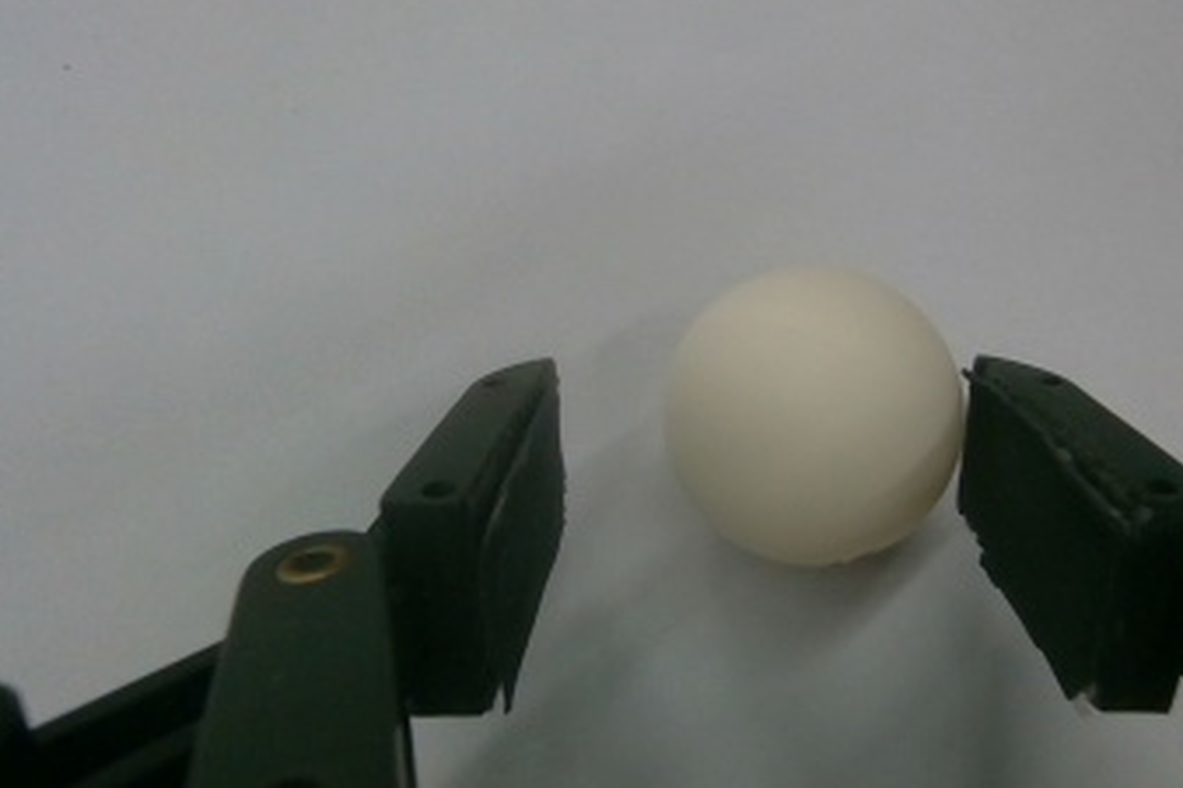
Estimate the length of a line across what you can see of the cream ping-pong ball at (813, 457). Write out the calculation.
True size ≈ 3.8 cm
Edges: (813, 267), (813, 565)
Apparent size = 565 − 267 = 298 px
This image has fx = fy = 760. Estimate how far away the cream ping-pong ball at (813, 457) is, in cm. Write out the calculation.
Depth = focal length × true size ÷ apparent size = 760 × 3.8 ÷ 298 = 9.7 cm
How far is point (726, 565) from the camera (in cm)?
11.3
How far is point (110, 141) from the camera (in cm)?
14.9
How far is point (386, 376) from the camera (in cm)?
12.6
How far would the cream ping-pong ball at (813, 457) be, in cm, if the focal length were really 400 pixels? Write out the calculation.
Depth = focal length × true size ÷ apparent size = 400 × 3.8 ÷ 298 = 5.1 cm
